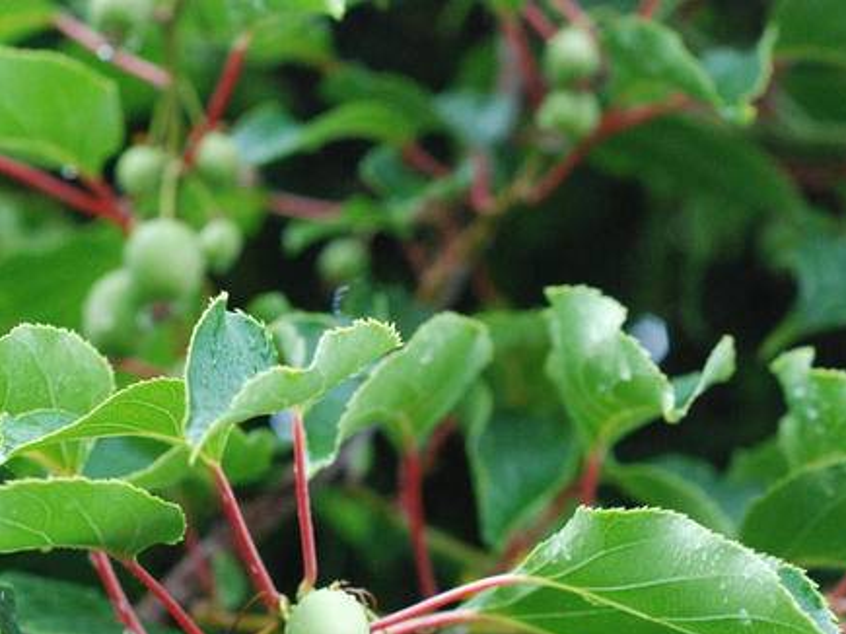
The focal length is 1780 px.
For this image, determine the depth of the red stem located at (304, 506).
16.1 in.
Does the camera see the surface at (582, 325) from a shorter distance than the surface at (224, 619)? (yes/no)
Yes.
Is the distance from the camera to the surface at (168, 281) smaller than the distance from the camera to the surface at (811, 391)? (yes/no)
No.
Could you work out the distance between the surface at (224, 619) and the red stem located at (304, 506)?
7.3 in.
